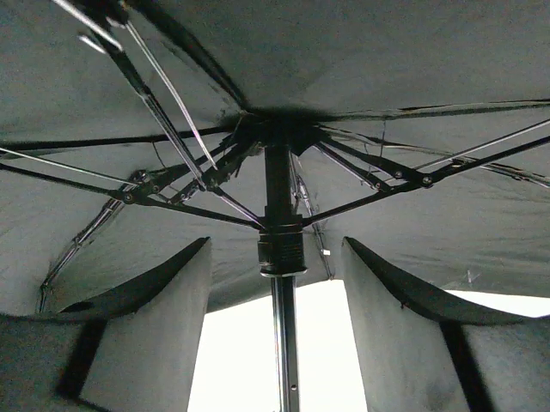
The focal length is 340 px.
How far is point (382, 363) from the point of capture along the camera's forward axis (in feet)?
0.304

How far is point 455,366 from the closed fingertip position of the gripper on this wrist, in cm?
9.9

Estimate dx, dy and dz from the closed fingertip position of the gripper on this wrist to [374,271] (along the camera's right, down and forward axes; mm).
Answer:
(31, 4, -47)

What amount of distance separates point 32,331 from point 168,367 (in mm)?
58

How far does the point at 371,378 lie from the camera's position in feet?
0.344

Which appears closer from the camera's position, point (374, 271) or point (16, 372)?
point (16, 372)

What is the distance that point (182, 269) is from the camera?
107mm

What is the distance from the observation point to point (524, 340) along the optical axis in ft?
0.142

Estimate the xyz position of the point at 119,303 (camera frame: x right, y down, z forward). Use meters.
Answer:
(-0.038, 0.024, 0.080)

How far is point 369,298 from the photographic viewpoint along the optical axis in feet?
0.345

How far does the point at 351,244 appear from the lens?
13.6 centimetres

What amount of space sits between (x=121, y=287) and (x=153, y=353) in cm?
2.1

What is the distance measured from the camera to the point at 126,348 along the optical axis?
0.224 feet

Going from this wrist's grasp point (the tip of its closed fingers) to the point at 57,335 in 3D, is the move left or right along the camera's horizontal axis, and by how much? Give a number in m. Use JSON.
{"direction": "left", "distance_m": 0.030}

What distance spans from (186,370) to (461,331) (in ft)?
0.296

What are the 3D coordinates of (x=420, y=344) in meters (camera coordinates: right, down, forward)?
(0.029, 0.029, 0.068)

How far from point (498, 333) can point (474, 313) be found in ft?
0.086

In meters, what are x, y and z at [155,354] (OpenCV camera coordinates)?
(-0.031, 0.038, 0.084)

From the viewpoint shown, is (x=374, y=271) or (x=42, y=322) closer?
(x=42, y=322)

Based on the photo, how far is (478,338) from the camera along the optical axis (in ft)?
0.159

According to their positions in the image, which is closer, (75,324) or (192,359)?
(75,324)

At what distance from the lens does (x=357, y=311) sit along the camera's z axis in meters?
0.121

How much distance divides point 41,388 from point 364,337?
0.092m
